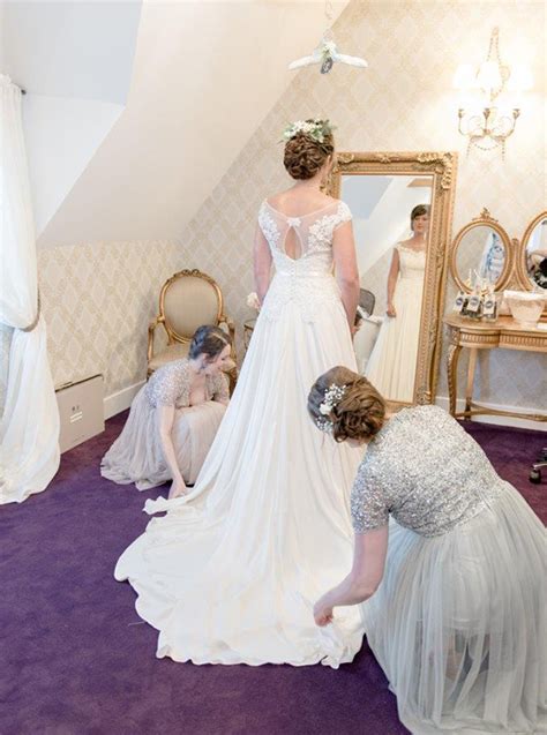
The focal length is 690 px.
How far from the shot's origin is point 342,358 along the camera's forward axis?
2.80 metres

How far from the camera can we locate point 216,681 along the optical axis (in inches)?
85.1

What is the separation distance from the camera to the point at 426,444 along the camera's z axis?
1860 millimetres

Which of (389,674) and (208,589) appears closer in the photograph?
(389,674)

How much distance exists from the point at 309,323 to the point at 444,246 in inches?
84.8

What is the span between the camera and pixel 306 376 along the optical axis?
2.75 m

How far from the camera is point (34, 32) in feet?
10.2

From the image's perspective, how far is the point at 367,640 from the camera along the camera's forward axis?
2295 mm

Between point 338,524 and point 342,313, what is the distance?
0.84 meters

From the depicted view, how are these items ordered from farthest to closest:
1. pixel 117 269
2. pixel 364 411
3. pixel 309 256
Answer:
1. pixel 117 269
2. pixel 309 256
3. pixel 364 411

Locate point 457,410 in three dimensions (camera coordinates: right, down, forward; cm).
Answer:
(129, 30, 484)

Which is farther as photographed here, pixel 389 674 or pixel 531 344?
pixel 531 344

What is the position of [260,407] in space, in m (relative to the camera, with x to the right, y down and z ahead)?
(-0.05, 0.16, 2.80)

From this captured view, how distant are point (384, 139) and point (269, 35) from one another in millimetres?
1053

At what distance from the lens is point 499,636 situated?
1878 mm

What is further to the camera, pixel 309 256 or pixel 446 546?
pixel 309 256

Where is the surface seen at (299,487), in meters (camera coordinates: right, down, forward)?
(0.10, 0.47, 2.71)

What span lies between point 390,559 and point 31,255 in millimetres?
2436

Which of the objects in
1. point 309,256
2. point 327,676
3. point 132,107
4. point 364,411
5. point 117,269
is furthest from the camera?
point 117,269

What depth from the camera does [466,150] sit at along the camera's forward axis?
4.46m

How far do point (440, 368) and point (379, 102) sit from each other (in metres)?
1.85

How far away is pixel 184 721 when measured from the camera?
78.6 inches

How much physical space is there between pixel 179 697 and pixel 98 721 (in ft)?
0.79
